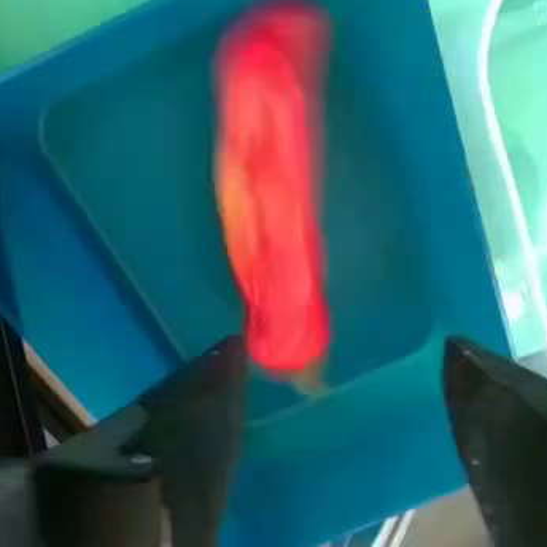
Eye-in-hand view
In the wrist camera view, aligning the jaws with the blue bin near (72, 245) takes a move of 8.5 centimetres to the left and 0.0 centimetres up.
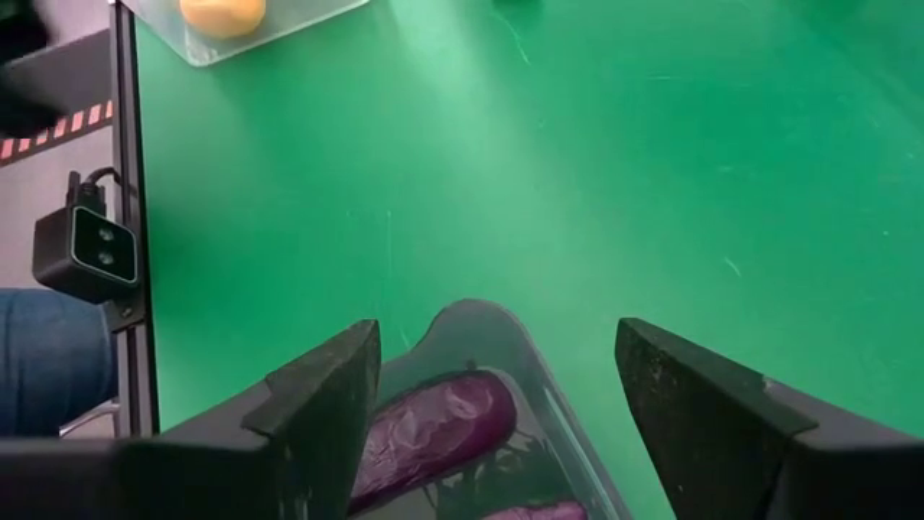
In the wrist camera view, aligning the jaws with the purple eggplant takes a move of 2.7 centimetres to the left and 9.8 centimetres down.
